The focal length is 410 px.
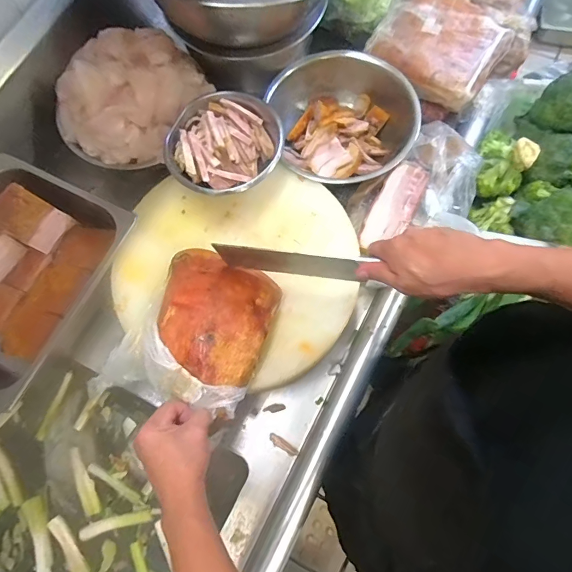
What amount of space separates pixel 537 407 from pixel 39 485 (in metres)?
0.859

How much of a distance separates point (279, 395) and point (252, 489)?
13.7 centimetres

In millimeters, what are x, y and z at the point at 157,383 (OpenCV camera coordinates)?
(-160, 121, 509)

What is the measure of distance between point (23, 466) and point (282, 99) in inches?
33.28

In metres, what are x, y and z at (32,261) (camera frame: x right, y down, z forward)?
(-0.397, -0.039, 0.640)

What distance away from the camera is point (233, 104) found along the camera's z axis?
60.9cm

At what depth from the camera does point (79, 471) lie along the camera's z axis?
2.527 feet

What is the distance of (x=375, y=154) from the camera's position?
2.353ft

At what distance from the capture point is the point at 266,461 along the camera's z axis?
1.972ft

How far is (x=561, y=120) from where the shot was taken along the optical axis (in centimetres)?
81.4

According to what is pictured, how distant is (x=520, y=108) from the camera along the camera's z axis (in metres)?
0.913

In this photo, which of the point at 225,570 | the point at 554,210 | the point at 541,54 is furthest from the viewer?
the point at 541,54

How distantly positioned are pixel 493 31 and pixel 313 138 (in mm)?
335

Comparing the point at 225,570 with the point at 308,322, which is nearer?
the point at 225,570

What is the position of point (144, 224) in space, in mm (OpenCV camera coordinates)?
(-215, -94, 621)

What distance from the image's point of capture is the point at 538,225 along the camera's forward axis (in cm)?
70.7

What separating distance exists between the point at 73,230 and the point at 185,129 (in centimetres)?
24.2

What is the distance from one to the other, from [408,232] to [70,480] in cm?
75.7

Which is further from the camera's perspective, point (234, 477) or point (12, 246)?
point (234, 477)

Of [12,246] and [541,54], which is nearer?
[12,246]

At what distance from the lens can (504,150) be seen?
0.730 metres

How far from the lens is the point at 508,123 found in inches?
36.71

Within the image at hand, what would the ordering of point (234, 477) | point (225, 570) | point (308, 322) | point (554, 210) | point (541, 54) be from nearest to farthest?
point (225, 570) → point (308, 322) → point (554, 210) → point (234, 477) → point (541, 54)
